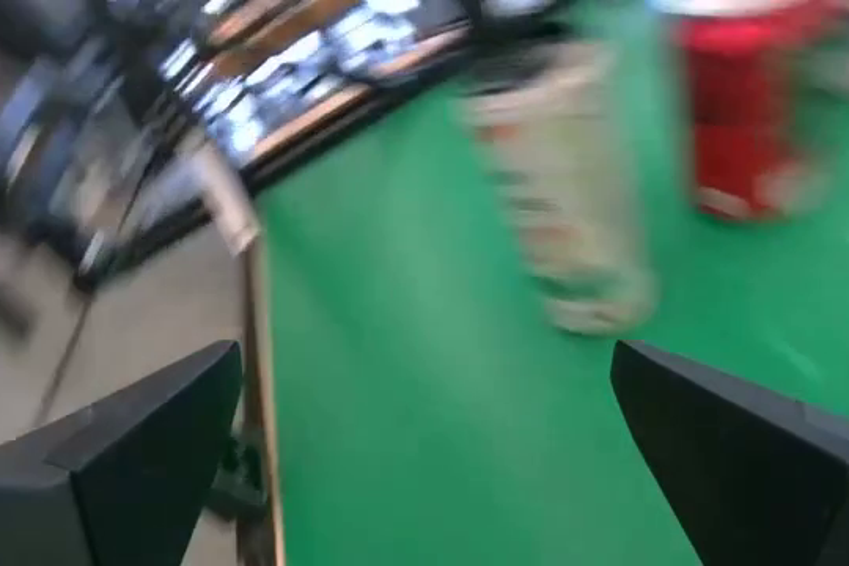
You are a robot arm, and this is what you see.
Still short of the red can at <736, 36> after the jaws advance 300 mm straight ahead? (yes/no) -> No
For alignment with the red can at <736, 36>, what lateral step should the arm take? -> Around 14.6 cm right.
